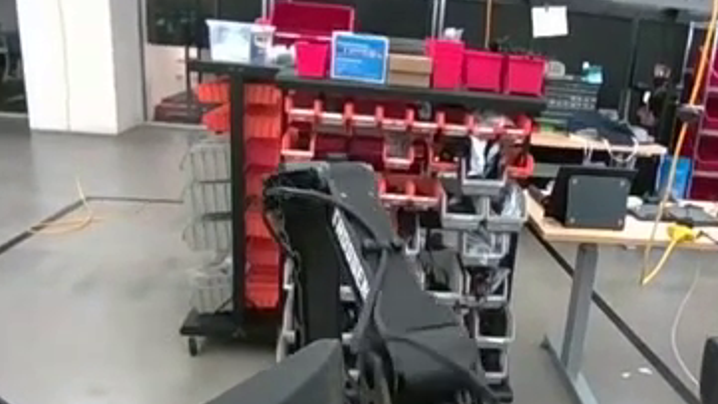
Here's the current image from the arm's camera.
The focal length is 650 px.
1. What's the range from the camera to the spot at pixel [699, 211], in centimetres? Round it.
273cm.
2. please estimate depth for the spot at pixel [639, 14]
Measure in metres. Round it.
5.65m.
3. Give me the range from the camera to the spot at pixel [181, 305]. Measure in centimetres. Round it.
351cm.
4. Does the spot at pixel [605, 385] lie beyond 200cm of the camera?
Yes.
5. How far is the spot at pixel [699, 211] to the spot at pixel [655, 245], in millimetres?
553mm.
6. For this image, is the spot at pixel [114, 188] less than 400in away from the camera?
Yes.
